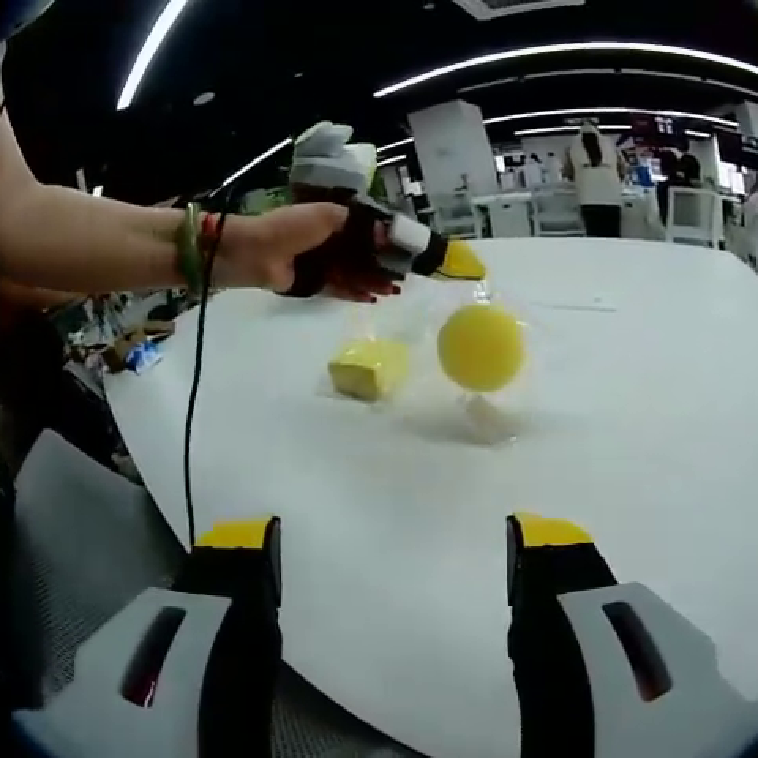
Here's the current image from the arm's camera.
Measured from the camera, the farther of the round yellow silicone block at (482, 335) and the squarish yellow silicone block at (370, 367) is the squarish yellow silicone block.
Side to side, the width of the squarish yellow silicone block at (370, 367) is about 3.9 inches.
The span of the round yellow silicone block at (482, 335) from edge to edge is 3.0 inches.
